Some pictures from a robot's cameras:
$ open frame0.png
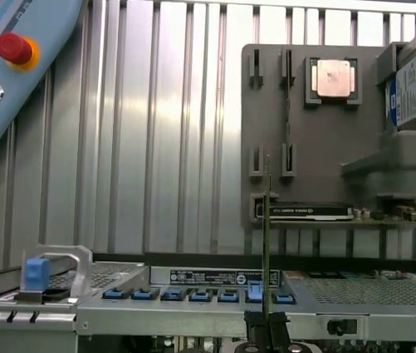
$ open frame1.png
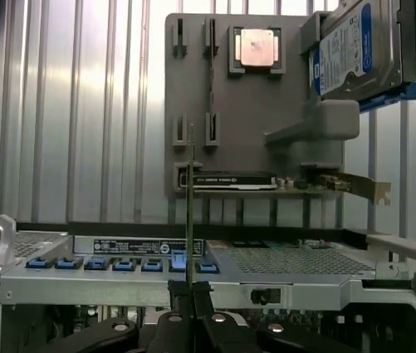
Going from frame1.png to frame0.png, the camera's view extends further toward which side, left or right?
left

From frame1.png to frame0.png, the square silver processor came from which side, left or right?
left

